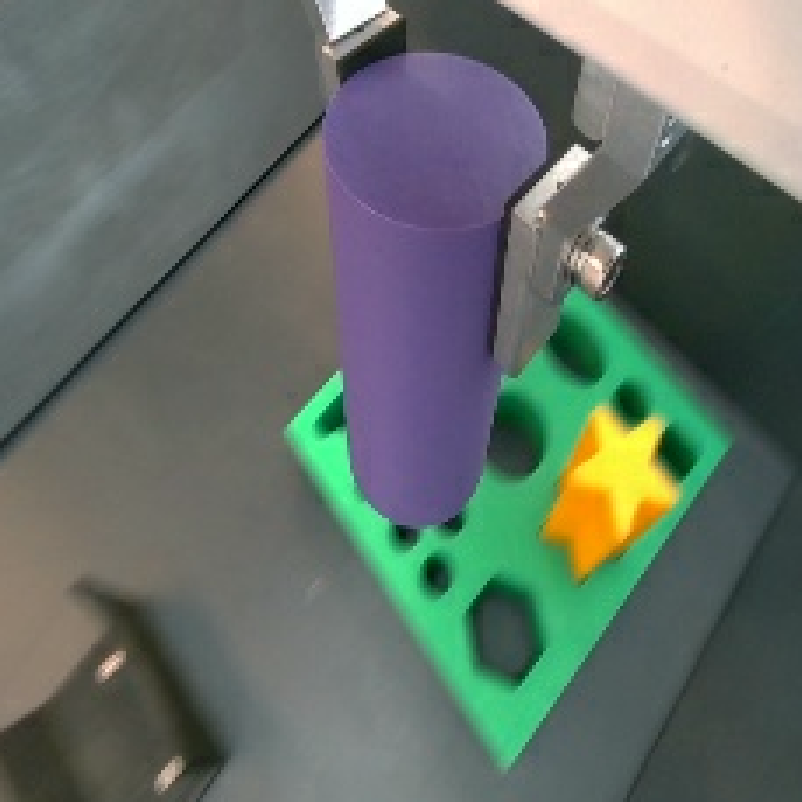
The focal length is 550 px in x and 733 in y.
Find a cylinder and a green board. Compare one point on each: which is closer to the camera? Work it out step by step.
Cylinder: pixel (425, 155), depth ≈ 11.6 cm
Green board: pixel (471, 583), depth ≈ 36.6 cm
Compare the depths: 11.6 < 36.6
Closer to the camera: cylinder
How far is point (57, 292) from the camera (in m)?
0.47
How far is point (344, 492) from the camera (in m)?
0.39
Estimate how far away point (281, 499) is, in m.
0.44
